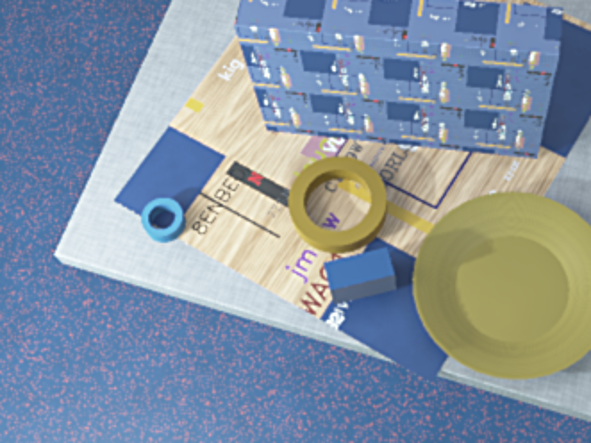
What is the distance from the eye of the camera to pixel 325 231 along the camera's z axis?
110.2 cm

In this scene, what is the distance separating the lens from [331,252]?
3.657ft

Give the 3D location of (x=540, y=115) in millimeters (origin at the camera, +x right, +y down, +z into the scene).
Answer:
(258, -112, 1042)

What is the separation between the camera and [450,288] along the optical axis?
1.076 m

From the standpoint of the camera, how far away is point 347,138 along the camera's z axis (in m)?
1.169

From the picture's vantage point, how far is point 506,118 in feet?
3.481

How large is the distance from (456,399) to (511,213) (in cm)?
77.6

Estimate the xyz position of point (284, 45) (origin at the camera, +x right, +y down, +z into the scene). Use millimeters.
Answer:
(-10, -177, 1010)

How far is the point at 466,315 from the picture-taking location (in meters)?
1.063

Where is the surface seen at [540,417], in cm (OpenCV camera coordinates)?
(44.0, 35.1, 176.1)

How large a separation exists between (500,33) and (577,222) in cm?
24.4

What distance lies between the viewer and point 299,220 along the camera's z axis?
3.646 ft

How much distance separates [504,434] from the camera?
1.756m

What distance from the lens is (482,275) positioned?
3.540ft
